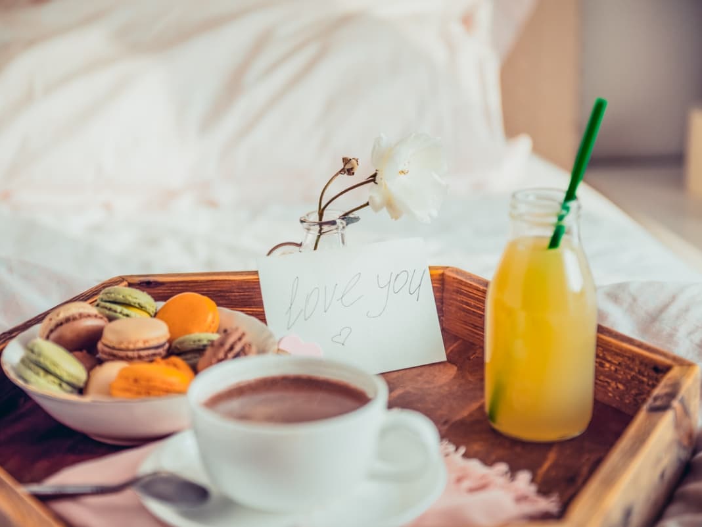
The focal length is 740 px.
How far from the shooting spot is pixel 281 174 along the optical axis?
137 centimetres

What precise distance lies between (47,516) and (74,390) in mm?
117

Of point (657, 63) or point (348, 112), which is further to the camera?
point (657, 63)

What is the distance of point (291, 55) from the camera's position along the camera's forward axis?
4.59ft

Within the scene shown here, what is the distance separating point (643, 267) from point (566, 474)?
0.67 m

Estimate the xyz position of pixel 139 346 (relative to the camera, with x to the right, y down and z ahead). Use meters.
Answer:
(-0.15, 0.06, 0.51)

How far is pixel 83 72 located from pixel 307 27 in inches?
16.9

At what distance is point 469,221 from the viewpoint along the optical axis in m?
1.26

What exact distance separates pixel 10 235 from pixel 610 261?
3.03 feet

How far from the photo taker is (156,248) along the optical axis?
1.14 meters

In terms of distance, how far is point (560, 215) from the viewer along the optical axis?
1.58 ft

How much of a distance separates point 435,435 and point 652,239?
3.19ft

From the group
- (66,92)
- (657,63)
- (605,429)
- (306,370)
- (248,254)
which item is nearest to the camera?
(306,370)

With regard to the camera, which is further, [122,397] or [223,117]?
[223,117]

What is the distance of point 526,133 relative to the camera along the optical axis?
226cm

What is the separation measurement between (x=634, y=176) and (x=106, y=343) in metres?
2.20

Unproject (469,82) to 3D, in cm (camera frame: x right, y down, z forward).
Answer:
(24, -36, 148)

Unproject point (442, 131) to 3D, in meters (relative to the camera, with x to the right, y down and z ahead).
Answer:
(0.17, -0.25, 1.41)

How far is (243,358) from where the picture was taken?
44 centimetres

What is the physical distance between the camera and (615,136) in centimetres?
254

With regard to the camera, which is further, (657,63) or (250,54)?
(657,63)

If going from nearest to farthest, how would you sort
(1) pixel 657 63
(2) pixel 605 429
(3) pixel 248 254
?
1. (2) pixel 605 429
2. (3) pixel 248 254
3. (1) pixel 657 63

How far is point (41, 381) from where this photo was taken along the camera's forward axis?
0.49 metres
